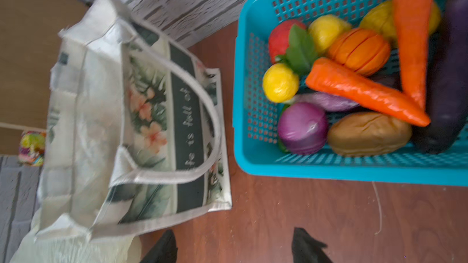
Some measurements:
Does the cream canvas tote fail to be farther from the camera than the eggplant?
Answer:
No
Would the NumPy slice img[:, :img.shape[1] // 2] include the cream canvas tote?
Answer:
Yes
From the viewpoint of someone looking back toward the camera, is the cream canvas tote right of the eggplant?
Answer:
Yes
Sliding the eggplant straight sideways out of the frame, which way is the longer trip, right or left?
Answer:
Left
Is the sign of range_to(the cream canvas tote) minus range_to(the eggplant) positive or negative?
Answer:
Positive
